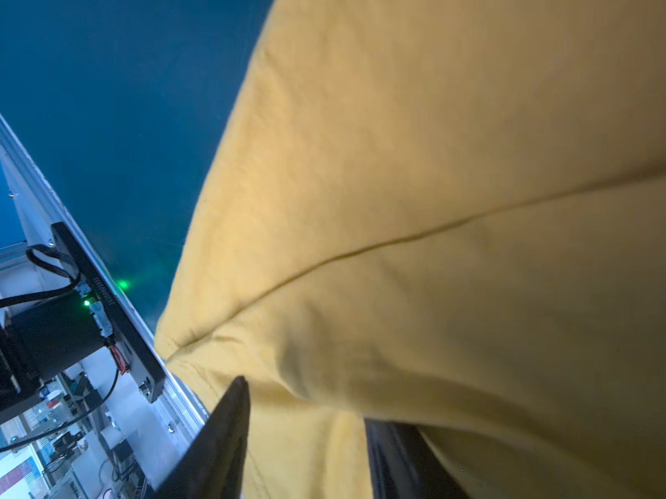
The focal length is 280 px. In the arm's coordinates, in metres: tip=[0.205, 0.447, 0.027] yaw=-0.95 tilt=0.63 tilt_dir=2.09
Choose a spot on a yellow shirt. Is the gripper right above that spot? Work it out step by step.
Yellow shirt: at (490, 240)
Spot straight below the gripper: (308, 379)
Offset right in the image: about 0.040 m
Offset up in the image: about 0.058 m
Image right, in the arm's axes = (cos(yaw), sin(yaw)) = (cos(-0.95), sin(-0.95)) = (0.582, -0.813)
Image up, in the arm's axes = (-sin(yaw), cos(yaw)) = (0.813, 0.582)
Move = offset right * image right + offset up * image up = 0.040 * (0.582, -0.813) + 0.058 * (0.813, 0.582) = (0.070, 0.001) m
New position = tip + move = (0.205, 0.447) + (0.070, 0.001) = (0.275, 0.448) m
Distance to move = sqrt(0.070^2 + 0.001^2) = 0.070 m
Lined up (within 0.02 m)? 0.070 >= 0.02, so no
